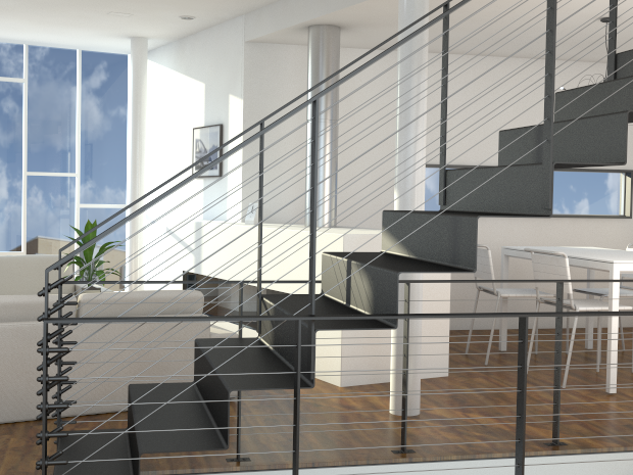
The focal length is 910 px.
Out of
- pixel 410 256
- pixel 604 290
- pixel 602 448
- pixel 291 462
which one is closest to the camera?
pixel 410 256

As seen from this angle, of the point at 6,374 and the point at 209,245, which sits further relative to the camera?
the point at 209,245

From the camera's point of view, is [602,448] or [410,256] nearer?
[410,256]

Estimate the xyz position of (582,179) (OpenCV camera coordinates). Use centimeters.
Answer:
(223, -49, 758)

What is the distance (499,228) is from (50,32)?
13.5ft

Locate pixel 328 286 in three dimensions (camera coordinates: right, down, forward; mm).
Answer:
(44, 186, 3440)

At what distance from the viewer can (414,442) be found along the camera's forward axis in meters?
3.89

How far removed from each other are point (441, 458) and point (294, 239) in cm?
207

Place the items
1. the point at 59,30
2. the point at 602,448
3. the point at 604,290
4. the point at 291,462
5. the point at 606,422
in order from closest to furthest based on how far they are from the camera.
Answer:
the point at 291,462 → the point at 602,448 → the point at 606,422 → the point at 604,290 → the point at 59,30

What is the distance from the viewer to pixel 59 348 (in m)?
2.39

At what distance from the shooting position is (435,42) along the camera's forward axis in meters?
6.65

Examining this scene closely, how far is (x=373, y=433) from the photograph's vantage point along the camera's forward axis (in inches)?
159

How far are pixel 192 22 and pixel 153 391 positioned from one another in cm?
450

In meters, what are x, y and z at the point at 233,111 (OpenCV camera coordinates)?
(-0.64, -0.97, 6.95)

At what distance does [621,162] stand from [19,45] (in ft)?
22.4

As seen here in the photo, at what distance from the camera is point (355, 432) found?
4.04 metres

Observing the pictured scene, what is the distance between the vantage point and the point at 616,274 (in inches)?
193

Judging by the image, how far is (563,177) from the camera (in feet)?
24.7

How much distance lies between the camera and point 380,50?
7025 mm

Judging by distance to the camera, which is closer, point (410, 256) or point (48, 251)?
point (410, 256)

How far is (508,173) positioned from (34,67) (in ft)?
21.2

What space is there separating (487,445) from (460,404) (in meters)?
0.78

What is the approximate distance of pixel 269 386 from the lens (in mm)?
2599
